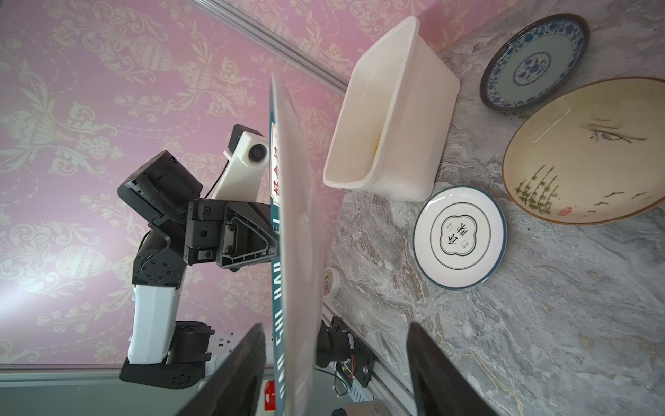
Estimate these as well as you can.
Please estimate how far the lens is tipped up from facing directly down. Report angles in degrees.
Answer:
Approx. 63 degrees
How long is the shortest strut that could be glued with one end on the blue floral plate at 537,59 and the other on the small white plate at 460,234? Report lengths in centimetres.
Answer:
Approx. 13.9 cm
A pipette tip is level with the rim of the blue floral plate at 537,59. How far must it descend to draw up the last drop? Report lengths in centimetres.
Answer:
Approx. 1.3 cm
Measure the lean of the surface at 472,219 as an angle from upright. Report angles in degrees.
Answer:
Approx. 88 degrees
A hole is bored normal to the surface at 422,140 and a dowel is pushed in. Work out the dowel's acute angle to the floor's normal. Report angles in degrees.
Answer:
Approx. 84 degrees
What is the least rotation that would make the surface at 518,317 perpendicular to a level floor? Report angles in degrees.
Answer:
Approx. 90 degrees
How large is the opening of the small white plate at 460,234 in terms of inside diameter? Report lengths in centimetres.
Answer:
Approx. 16.3 cm
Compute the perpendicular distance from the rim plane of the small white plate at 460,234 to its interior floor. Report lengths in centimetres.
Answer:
Approx. 1.3 cm
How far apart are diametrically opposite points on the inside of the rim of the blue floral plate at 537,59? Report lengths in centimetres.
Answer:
Approx. 13.5 cm
